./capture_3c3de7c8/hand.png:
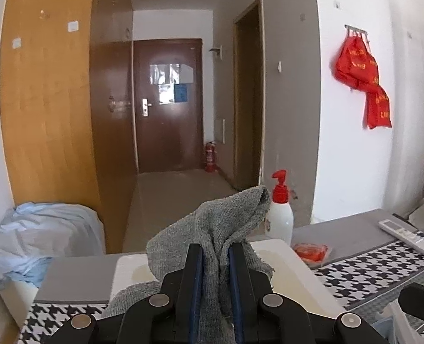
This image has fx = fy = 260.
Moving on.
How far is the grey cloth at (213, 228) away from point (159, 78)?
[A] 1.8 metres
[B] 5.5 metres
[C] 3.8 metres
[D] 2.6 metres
C
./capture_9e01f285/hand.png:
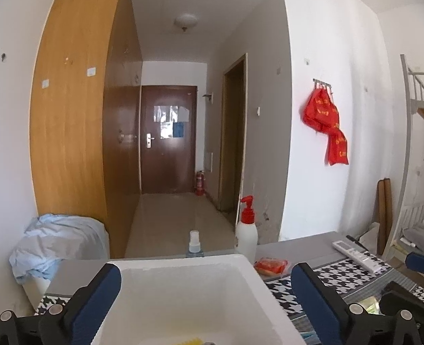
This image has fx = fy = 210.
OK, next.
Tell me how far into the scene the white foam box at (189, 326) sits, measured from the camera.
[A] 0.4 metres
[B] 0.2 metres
B
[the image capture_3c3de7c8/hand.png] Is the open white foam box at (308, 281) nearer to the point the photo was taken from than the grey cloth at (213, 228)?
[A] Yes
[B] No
B
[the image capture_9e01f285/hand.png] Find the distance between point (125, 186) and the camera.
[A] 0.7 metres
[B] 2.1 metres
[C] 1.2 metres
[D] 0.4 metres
B
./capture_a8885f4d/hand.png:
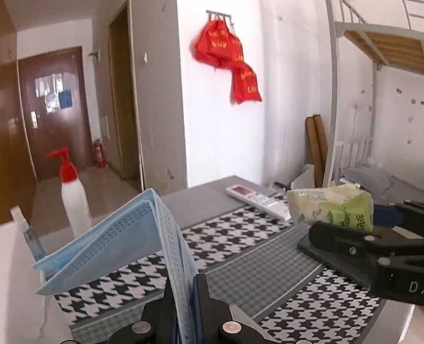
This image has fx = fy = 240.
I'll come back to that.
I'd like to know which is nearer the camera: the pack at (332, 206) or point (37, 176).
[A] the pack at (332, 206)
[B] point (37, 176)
A
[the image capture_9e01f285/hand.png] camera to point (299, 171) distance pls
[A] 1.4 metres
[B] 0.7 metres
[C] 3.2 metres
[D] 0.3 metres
A
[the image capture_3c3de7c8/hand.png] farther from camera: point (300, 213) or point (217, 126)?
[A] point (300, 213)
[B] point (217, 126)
B
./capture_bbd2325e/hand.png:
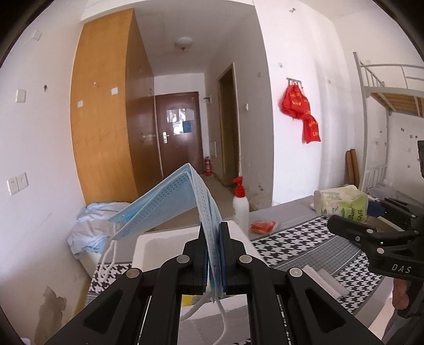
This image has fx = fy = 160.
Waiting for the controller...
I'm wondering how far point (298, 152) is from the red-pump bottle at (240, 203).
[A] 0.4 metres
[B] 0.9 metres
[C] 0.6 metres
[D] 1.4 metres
D
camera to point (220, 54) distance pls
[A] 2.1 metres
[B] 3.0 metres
A
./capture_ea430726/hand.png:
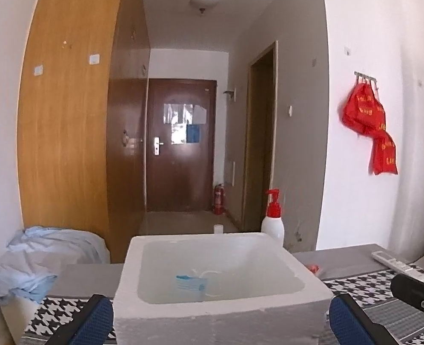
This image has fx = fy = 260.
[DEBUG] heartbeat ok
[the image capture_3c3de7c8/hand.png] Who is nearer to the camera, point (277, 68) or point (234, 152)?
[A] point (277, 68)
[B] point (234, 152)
A
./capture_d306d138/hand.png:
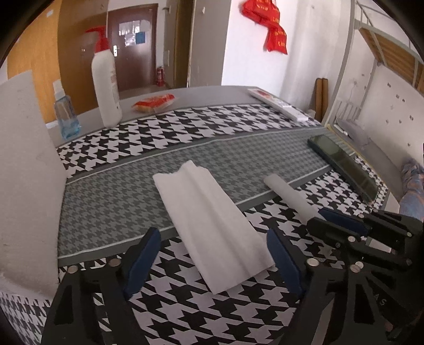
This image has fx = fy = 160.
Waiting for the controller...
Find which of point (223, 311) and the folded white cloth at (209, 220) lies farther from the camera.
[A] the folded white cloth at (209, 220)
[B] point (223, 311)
A
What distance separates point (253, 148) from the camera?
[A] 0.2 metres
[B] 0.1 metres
A
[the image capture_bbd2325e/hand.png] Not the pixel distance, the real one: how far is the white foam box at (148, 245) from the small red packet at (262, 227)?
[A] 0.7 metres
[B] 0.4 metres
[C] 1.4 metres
B
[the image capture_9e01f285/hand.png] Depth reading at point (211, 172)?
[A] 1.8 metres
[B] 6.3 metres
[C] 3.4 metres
C
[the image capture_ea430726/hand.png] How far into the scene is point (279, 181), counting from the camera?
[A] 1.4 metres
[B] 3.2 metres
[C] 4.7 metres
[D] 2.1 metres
D
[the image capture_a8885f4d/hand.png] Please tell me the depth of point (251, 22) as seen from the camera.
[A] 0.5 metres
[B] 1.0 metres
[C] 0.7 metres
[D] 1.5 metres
D
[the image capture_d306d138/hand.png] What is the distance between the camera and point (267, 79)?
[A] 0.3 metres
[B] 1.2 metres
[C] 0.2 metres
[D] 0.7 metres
B
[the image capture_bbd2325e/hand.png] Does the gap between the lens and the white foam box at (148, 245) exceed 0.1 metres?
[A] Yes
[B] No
A
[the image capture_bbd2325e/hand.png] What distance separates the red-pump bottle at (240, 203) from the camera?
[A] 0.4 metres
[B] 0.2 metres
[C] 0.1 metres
A
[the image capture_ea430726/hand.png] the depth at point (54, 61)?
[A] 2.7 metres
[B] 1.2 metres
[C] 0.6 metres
B
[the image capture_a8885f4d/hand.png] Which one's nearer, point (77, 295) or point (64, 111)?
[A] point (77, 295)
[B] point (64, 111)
A
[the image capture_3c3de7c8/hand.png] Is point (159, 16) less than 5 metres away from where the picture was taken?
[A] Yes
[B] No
A
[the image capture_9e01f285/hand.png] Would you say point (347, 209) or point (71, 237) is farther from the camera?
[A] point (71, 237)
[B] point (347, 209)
B
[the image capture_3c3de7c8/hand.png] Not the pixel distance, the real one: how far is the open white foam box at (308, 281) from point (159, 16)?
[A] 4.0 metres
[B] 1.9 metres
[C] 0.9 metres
A
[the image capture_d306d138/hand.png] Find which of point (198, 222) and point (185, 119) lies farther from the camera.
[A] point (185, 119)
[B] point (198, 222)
A
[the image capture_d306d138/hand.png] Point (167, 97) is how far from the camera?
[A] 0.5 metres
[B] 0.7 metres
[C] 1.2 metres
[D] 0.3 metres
D
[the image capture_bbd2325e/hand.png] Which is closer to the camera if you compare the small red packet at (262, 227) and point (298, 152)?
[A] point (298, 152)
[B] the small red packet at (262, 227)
B
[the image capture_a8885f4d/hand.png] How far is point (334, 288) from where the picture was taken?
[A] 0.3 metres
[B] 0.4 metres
A
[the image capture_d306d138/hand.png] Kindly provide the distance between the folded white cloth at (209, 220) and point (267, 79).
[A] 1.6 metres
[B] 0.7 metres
A
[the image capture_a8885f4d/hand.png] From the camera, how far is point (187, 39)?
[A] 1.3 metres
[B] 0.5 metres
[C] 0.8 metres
A
